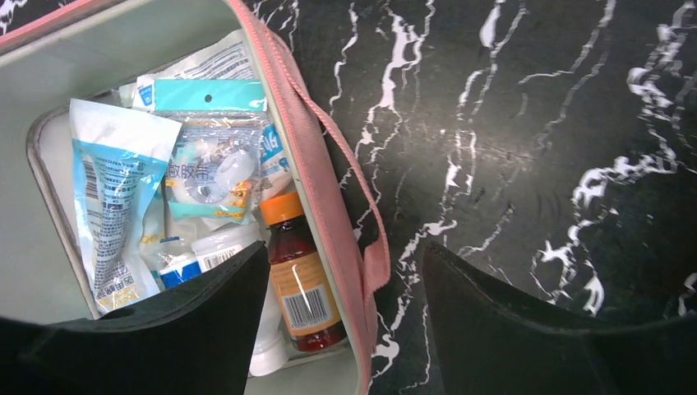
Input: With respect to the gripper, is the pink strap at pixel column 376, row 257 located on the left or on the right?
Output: right
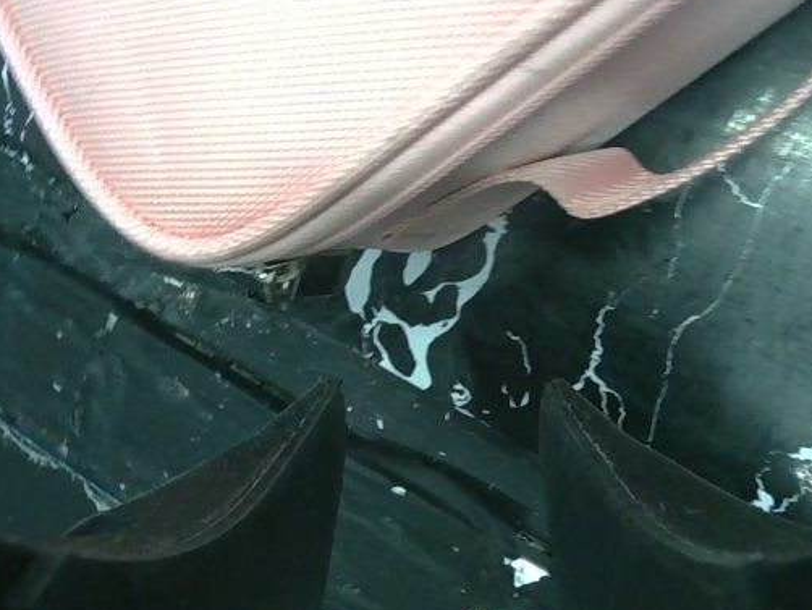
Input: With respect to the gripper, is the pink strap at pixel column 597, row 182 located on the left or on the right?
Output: right
